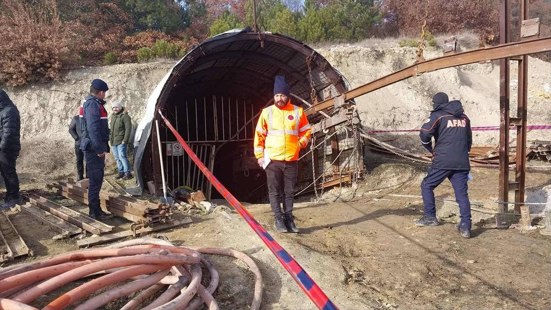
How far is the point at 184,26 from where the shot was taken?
20281 mm

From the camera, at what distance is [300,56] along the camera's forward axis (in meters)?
7.84

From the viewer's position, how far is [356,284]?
3.19m

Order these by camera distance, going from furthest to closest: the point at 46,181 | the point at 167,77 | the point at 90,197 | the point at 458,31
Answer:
the point at 458,31 → the point at 46,181 → the point at 167,77 → the point at 90,197

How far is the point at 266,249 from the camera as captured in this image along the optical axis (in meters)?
3.74

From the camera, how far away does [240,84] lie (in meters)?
10.1

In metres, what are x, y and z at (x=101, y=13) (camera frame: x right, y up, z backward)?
(-8.71, 7.09, -17.14)

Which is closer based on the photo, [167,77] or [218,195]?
[167,77]

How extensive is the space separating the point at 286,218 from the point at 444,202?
3.08 meters

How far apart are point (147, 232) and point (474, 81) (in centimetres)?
1764

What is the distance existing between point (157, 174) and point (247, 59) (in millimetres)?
3604

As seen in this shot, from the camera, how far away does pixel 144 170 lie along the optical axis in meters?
7.01

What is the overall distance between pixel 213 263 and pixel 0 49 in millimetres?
12085

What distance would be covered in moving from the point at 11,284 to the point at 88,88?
1157cm

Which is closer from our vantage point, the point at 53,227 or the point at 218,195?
the point at 53,227

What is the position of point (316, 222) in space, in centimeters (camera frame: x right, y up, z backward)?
(62, -102, -515)

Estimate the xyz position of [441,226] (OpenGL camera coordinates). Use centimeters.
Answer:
(230, -99, -473)

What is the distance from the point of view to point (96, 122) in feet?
15.5

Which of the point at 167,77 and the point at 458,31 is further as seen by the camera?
the point at 458,31

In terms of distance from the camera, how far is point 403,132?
43.3 ft

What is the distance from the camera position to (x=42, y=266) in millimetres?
2629

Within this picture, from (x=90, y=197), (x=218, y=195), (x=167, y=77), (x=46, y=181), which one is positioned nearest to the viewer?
(x=90, y=197)

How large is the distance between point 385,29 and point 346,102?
20.7 meters
